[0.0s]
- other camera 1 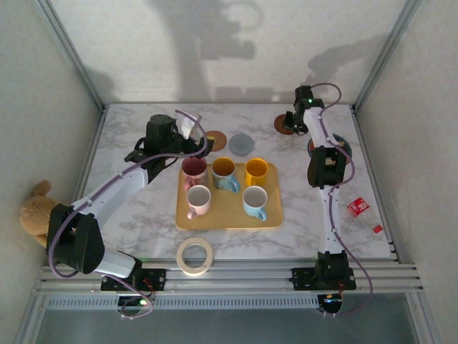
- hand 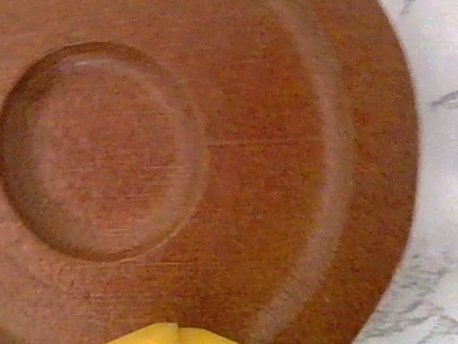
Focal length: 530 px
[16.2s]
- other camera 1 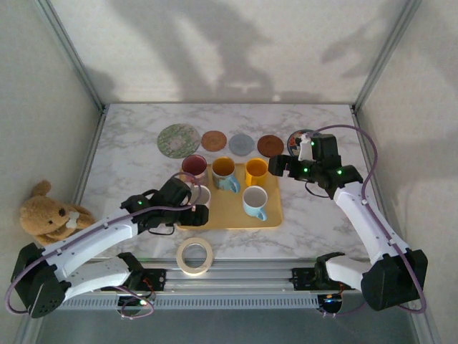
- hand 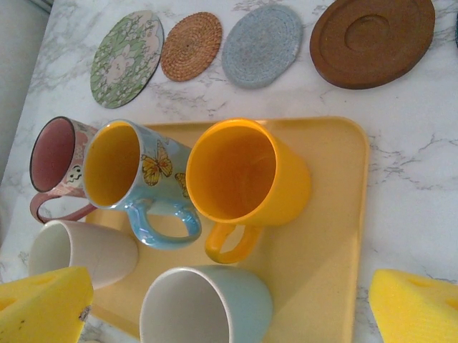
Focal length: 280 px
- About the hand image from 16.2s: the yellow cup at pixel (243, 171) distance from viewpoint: 0.30 m
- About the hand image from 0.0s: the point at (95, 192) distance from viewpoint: 0.10 m
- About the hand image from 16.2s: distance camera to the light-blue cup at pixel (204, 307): 0.27 m
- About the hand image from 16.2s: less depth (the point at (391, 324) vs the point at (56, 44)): the point at (391, 324)
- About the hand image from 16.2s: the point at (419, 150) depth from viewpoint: 0.24 m
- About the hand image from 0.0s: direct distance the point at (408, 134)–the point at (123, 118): 0.05 m
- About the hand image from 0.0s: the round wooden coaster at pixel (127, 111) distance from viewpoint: 0.10 m
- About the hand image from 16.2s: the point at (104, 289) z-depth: 0.39 m
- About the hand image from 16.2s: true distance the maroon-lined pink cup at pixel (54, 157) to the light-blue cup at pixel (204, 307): 0.25 m
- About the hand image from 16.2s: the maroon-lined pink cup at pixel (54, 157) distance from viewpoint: 0.34 m
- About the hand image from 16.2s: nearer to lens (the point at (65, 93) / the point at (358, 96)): the point at (358, 96)
